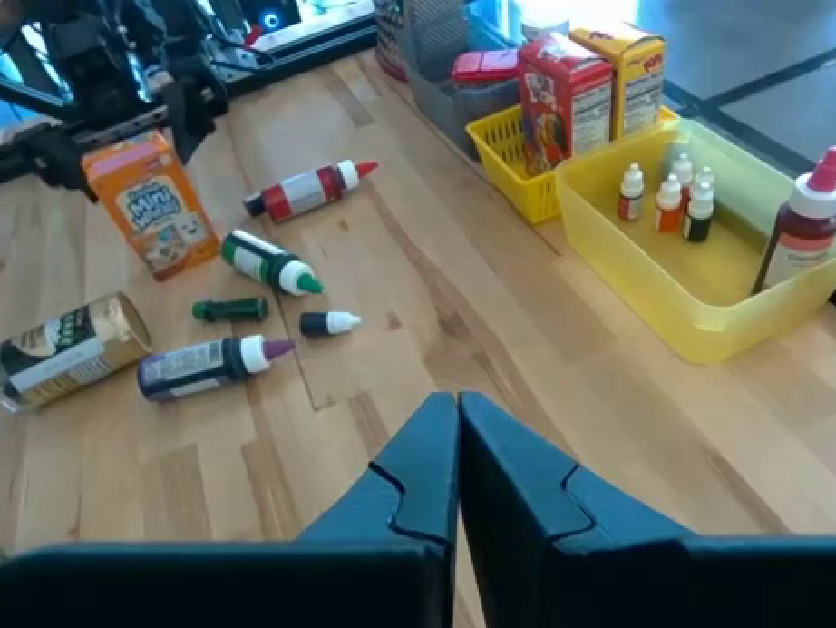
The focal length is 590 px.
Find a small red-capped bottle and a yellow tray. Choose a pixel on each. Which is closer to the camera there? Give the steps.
Small red-capped bottle: at (809, 216), depth ≈ 34.8 cm
Yellow tray: at (624, 251), depth ≈ 39.9 cm
Compare the depths: 34.8 < 39.9
Closer: small red-capped bottle
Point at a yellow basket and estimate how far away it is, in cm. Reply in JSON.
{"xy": [495, 133], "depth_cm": 54.3}
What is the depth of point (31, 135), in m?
0.500
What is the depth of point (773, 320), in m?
0.371
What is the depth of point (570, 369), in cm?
40.9
